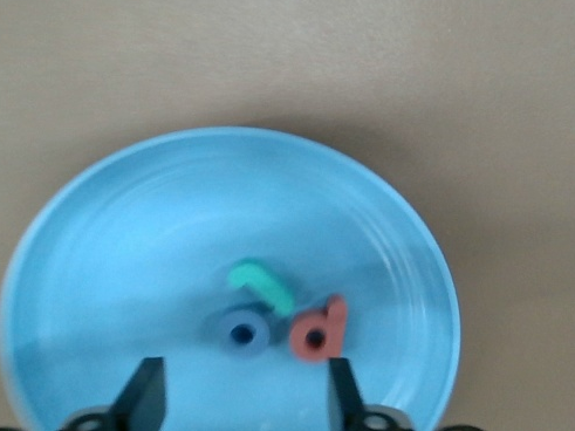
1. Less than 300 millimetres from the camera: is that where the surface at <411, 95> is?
Yep.
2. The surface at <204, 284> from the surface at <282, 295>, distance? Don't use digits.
Thirty-five millimetres.
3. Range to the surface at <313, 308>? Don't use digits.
Two hundred three millimetres.
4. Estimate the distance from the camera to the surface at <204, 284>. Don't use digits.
One hundred ninety-eight millimetres.
